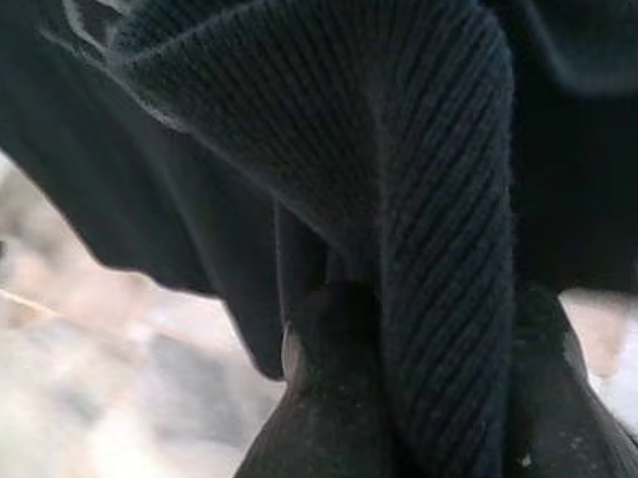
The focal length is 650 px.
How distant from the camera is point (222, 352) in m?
0.835

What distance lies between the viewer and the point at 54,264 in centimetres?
93.3

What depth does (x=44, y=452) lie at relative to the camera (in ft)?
2.644

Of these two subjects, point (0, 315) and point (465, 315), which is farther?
point (0, 315)

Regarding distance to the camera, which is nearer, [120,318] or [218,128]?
[218,128]

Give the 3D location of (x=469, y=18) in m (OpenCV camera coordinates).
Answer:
(0.014, -0.020, 0.060)

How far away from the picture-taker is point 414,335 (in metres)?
0.060

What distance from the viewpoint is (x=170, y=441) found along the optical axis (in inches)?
30.91

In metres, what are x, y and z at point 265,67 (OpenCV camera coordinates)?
(-0.005, -0.018, 0.071)

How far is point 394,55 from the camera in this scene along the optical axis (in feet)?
0.207

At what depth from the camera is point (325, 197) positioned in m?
0.080

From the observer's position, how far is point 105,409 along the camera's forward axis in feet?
2.690

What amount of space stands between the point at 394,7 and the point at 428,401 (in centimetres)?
3.7

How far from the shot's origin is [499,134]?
6.0 centimetres

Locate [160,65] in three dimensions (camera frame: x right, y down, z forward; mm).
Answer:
(-17, -19, 74)

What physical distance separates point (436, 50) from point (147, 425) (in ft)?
2.660

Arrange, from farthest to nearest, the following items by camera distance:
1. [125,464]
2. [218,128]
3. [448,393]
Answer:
[125,464], [218,128], [448,393]

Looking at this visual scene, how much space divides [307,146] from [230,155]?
0.41 inches

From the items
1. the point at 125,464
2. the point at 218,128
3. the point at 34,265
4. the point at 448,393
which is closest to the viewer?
the point at 448,393

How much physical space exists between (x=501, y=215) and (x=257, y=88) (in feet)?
0.100

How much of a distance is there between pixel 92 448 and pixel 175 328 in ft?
0.577

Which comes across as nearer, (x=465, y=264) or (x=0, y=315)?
(x=465, y=264)
